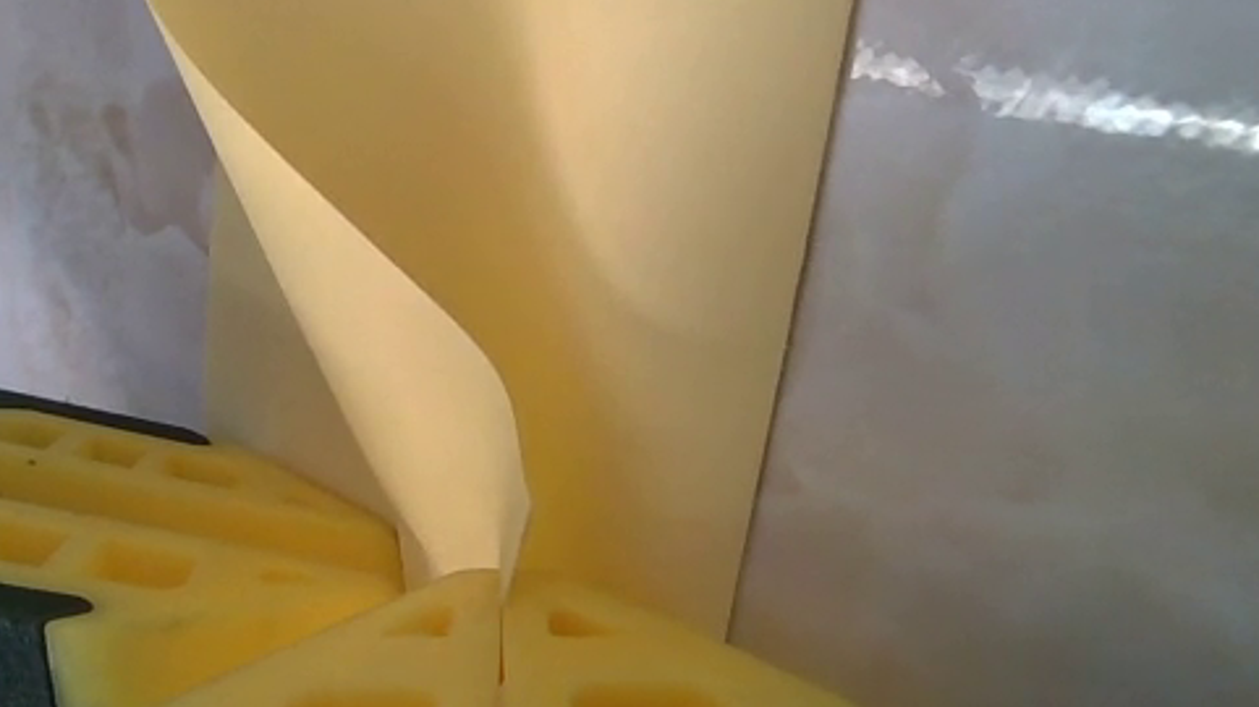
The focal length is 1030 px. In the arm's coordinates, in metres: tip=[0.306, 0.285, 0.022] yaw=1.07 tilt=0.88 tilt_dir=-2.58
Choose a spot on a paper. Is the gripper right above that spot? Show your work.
Paper: pixel (503, 1)
Spot straight below the gripper: (607, 582)
Offset right in the image: about -0.007 m
Offset up in the image: about 0.057 m
Image right, in the arm's axes = (cos(yaw), sin(yaw)) = (cos(1.07), sin(1.07)) = (0.480, 0.877)
Image up, in the arm's axes = (-sin(yaw), cos(yaw)) = (-0.877, 0.480)
Move = offset right * image right + offset up * image up = -0.007 * (0.480, 0.877) + 0.057 * (-0.877, 0.480) = (-0.053, 0.021) m
New position = tip + move = (0.306, 0.285) + (-0.053, 0.021) = (0.253, 0.306) m
Length of the move = sqrt((-0.053)^2 + 0.021^2) = 0.057 m
Lined up (within 0.02 m)? 0.057 >= 0.02, so no
